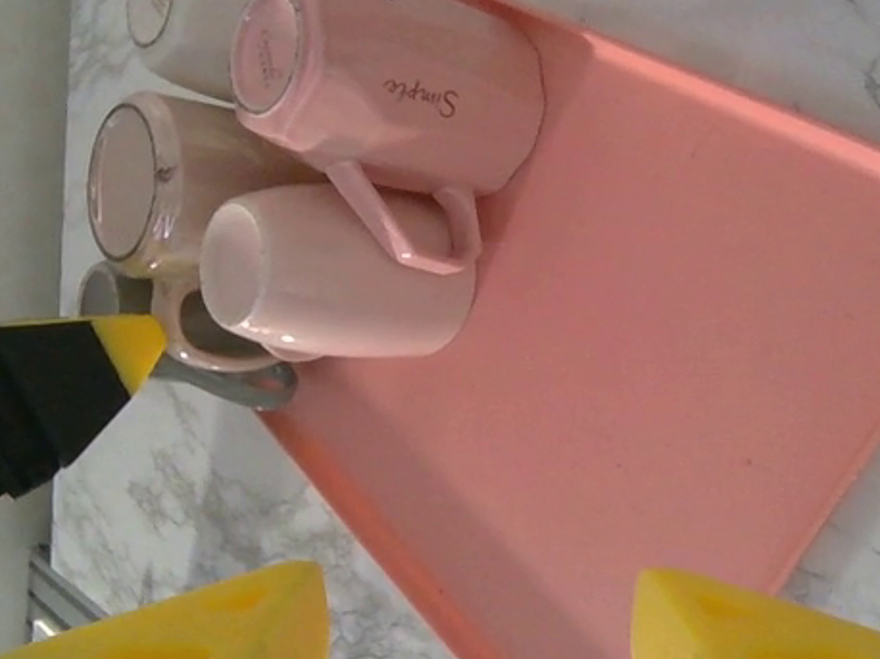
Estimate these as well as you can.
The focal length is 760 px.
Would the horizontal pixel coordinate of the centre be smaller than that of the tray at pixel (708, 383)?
yes
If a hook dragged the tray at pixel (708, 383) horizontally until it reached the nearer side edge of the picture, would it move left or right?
right
